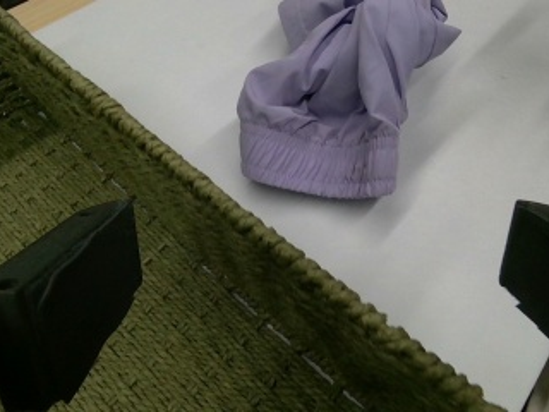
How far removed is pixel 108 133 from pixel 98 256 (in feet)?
0.363

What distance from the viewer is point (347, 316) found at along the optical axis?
0.108m

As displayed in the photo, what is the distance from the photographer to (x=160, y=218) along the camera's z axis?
9.40 inches

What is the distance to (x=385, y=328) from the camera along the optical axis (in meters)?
0.101

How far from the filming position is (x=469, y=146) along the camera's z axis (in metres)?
0.277

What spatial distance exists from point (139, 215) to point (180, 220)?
0.249 feet

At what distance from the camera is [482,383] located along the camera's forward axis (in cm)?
19.4

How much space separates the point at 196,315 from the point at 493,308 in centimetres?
17.5

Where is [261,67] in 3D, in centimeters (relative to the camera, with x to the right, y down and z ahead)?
(-0.8, -9.0, 24.3)

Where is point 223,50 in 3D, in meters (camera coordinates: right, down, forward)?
(-0.046, -0.142, 0.343)

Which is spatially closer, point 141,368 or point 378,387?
point 378,387

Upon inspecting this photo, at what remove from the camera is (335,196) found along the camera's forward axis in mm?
242

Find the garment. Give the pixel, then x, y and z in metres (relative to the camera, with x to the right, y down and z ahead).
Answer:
[349, 95], at (0.049, -0.072, 0.239)

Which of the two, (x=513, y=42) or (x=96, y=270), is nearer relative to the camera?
(x=96, y=270)

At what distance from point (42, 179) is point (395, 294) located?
257 millimetres

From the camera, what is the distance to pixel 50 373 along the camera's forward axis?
0.205ft

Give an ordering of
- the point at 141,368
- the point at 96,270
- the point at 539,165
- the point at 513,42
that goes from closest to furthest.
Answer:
the point at 96,270, the point at 141,368, the point at 539,165, the point at 513,42

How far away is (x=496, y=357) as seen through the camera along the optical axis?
0.656 ft
